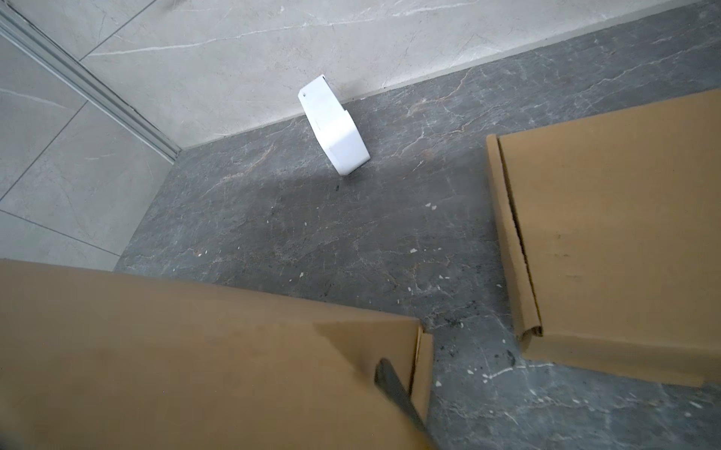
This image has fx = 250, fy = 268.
- What horizontal direction, left or right, takes the white block at pixel column 331, row 122 to the cardboard at pixel column 607, row 185 in this picture?
= right
- Hey, if I nudge the gripper 17 centimetres forward, are the fingertips going to end up short of the white block at pixel column 331, row 122?
= Yes.
- If the gripper moves 8 centimetres forward, will its fingertips undershoot the cardboard at pixel column 607, row 185?
= Yes.
